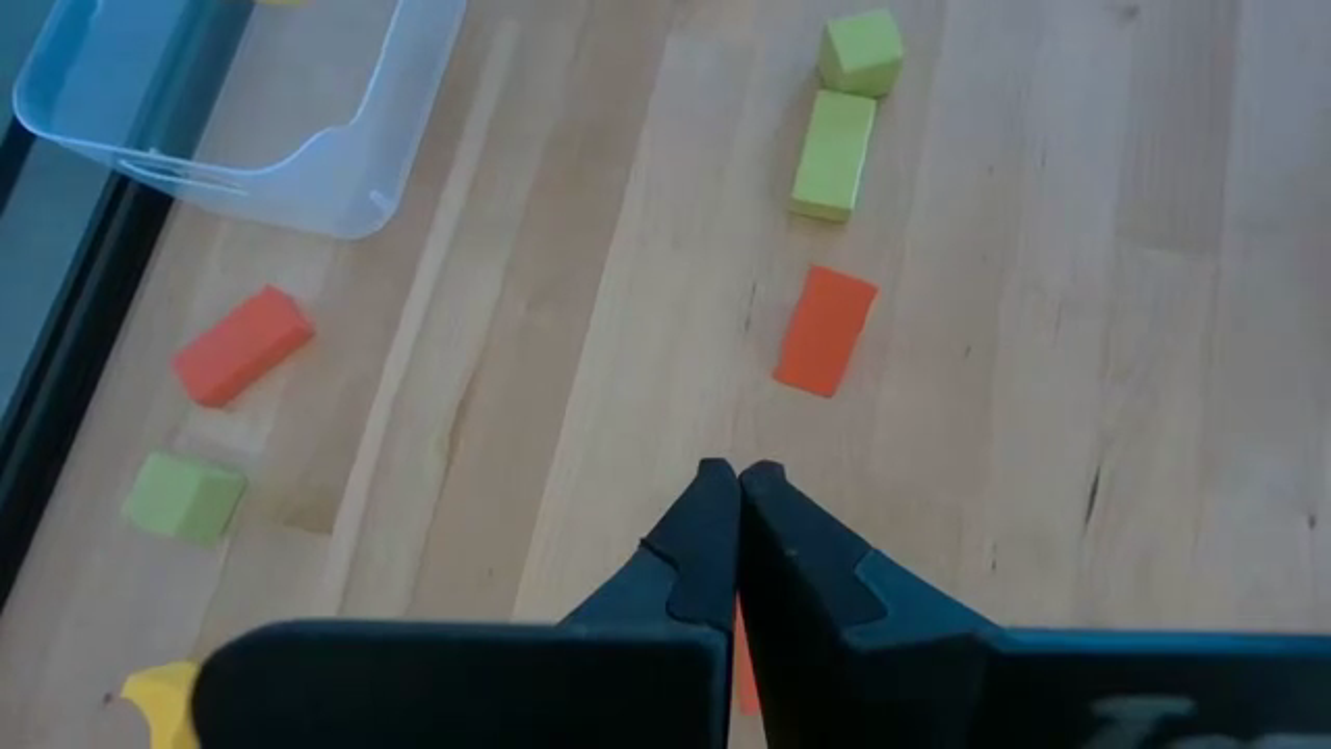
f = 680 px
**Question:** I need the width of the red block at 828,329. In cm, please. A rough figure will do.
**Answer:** roughly 3 cm

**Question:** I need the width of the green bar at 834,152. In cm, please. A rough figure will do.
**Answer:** roughly 3 cm

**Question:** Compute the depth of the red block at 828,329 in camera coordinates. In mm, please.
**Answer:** roughly 305 mm

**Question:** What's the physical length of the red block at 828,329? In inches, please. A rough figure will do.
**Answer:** roughly 2 in

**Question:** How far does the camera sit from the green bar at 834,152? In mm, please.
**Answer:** roughly 329 mm

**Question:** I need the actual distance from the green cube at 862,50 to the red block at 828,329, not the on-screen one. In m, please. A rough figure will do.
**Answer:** roughly 0.14 m

